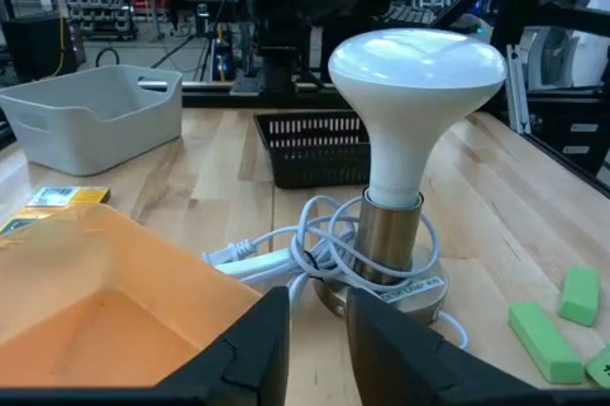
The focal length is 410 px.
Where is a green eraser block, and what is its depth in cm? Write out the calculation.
Position in the image: (551, 352)
Endpoints: (518, 302), (572, 382)
Apparent size = sqrt((572 - 518)^2 + (382 - 302)^2) = 97 px
True size ≈ 6.4 cm
Distance = focal length * true size / apparent size = 410 * 6.4 / 97 = 27.1 cm
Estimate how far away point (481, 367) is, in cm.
6.4
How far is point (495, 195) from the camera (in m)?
0.467
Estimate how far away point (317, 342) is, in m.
0.279
